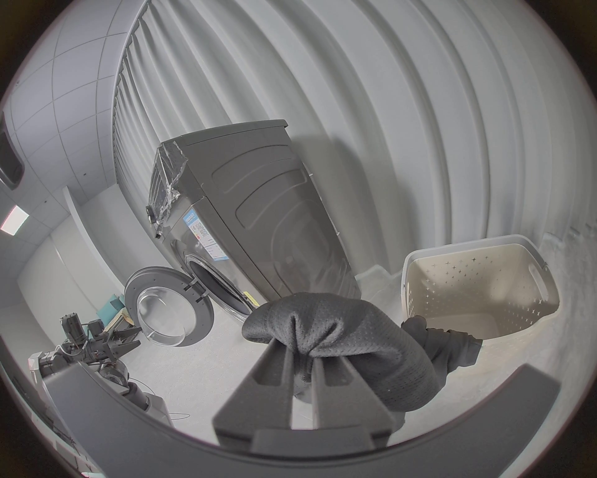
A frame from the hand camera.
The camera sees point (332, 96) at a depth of 0.422m.
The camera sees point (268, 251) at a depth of 0.344m.
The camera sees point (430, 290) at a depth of 0.417m.
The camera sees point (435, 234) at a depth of 0.549m.
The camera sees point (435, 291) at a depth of 0.410m.
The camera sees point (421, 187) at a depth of 0.505m.
